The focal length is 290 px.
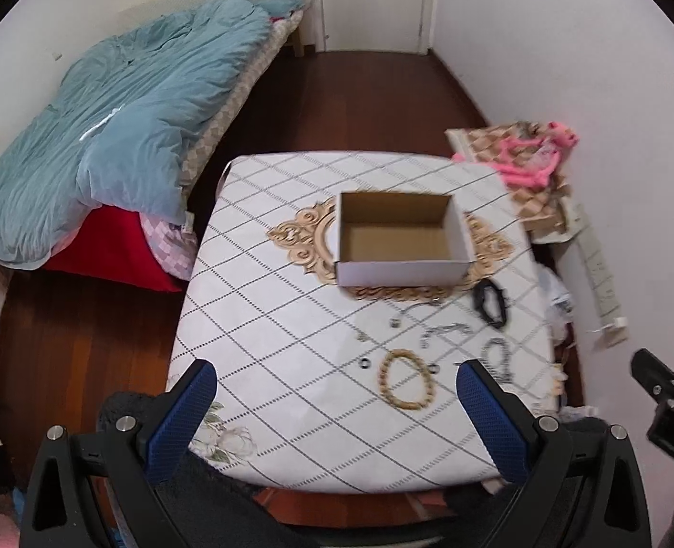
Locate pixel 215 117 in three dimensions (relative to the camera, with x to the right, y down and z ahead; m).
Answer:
(-0.330, -0.426, 0.667)

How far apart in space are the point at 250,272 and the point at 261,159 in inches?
10.58

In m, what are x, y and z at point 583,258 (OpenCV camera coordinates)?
(0.762, -0.049, 0.668)

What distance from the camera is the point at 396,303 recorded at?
0.399 metres

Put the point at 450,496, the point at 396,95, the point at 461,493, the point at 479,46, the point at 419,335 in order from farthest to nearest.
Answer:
the point at 396,95
the point at 479,46
the point at 450,496
the point at 461,493
the point at 419,335

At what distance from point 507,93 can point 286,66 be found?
1.585m

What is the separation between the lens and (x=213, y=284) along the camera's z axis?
0.421 metres

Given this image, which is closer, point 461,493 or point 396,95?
point 461,493

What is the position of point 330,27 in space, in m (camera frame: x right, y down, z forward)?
(-0.049, -1.961, 1.719)

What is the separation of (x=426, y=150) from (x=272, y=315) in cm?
115.7

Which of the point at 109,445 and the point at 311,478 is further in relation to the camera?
the point at 311,478

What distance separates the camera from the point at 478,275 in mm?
415

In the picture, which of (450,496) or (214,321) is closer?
(214,321)

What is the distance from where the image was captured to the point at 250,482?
0.294 meters

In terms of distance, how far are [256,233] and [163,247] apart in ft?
0.852

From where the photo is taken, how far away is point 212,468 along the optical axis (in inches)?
11.39

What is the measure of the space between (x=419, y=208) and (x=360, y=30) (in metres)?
2.270

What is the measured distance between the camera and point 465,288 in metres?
0.405

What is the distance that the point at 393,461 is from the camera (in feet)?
0.979

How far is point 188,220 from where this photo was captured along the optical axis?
56.1 cm

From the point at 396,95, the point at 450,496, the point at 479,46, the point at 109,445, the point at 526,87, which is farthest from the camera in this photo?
the point at 396,95

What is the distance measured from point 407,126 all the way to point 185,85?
1.097 meters

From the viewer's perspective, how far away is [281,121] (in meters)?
1.361
